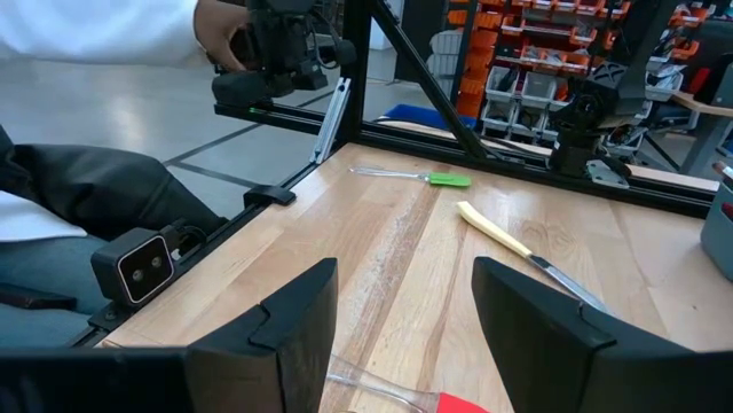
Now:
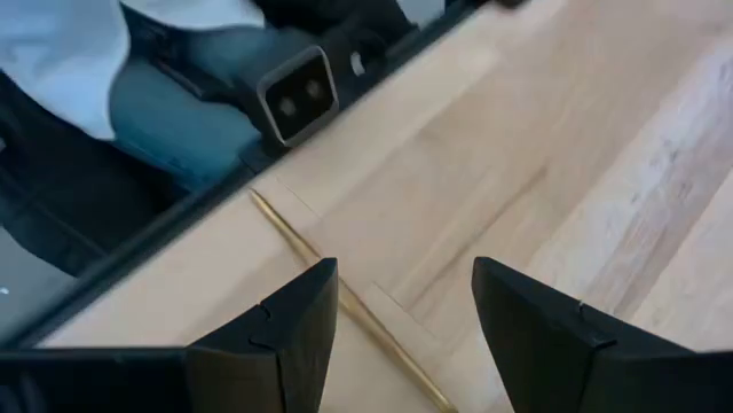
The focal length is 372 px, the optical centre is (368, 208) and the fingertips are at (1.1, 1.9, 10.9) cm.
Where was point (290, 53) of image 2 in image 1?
[141, 239]
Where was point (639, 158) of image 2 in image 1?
[366, 270]
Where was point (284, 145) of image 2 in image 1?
[135, 305]
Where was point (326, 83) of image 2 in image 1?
[166, 259]
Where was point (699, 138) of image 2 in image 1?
[392, 254]
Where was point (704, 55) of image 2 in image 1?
[388, 217]
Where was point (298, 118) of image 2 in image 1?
[145, 285]
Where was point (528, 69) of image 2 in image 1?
[299, 236]
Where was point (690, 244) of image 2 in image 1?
[395, 306]
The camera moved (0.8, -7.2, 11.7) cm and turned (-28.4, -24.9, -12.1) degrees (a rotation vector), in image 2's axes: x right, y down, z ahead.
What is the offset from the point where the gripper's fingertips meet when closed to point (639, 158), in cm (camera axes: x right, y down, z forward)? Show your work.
Match in image 1: (366, 270)
Lens distortion: small
Without the rotation = (366, 270) rotated by (28.4, 24.9, 12.1) degrees = (551, 93)
Shift in x = 551 - 639 = -88 px
Pixels from centre = 551 - 368 = 183 px
Depth = (focal length * move right - pixels from centre * move ahead) / shift = (372 * 0.8 - 183 * 11.7) / (-88) = (297.6 - 2141.1) / (-88) = -1843.5 / (-88) = 20.9 cm
Right of the camera: about 15.4 cm
Down from the camera: about -2.8 cm
From the fingertips = (right, down, depth) - fingertips = (15.4, -2.8, 20.9) - (1.1, 1.9, 10.9) = (14.3, -4.7, 10.0) cm
Between the fingers? no
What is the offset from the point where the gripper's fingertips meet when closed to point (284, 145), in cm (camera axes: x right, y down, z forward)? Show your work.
Match in image 1: (135, 305)
Lens distortion: small
Without the rotation = (135, 305) rotated by (28.4, 24.9, 12.1) degrees = (326, 86)
Shift in y = 86 - 145 = -59 px
Pixels from centre = 86 - 208 = -122 px
Depth = (focal length * move down - pixels from centre * move ahead) / shift = (372 * (-7.2) - (-122) * 11.7) / (-59) = (-2678.4 - (-1427.4)) / (-59) = -1251 / (-59) = 21.2 cm
Right of the camera = (x - centre x) * depth / focal length = (284 - 368) * 21.2 / 372 = -4.8 cm
Down from the camera = (y - centre y) * depth / focal length = (145 - 208) * 21.2 / 372 = -3.6 cm
From the fingertips = (right, down, depth) - fingertips = (-4.8, -3.6, 21.2) - (1.1, 1.9, 10.9) = (-5.9, -5.5, 10.3) cm
Between the fingers? no
